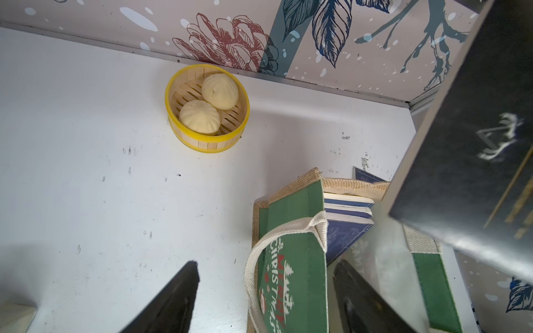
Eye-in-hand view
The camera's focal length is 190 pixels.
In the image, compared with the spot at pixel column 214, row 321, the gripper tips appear higher.
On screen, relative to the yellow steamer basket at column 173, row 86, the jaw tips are lower.
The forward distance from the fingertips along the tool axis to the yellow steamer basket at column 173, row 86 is 0.331 metres.
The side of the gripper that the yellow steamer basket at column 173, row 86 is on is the left.
